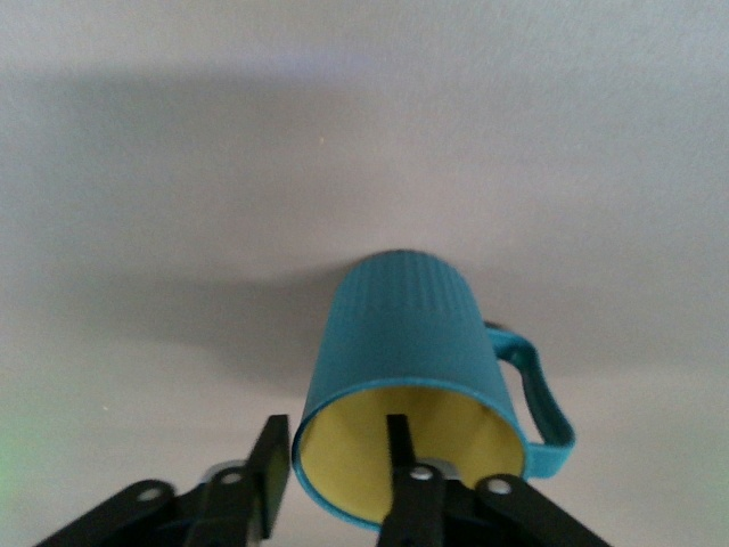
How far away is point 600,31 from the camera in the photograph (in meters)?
0.170

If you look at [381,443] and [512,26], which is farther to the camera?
[381,443]

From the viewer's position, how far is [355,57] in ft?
0.589

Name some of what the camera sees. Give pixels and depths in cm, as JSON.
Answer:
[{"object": "teal ribbed cup", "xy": [400, 343], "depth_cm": 15.1}]

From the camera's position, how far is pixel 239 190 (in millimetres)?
210

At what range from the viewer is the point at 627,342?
24.0 cm

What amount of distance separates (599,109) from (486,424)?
0.454 ft

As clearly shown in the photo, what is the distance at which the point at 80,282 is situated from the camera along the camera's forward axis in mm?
241

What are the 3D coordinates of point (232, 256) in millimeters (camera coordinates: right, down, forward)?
(-69, -9, 228)

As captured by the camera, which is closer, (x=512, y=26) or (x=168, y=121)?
(x=512, y=26)

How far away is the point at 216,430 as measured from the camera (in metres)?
0.292

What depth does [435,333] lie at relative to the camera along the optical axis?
0.519 feet

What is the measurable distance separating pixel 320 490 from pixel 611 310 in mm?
172

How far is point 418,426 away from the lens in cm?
19.8

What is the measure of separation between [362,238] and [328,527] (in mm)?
247

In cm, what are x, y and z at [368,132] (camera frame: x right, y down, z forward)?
(0.1, -6.3, 19.4)

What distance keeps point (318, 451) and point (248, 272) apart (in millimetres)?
104

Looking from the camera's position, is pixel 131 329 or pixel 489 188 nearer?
pixel 489 188
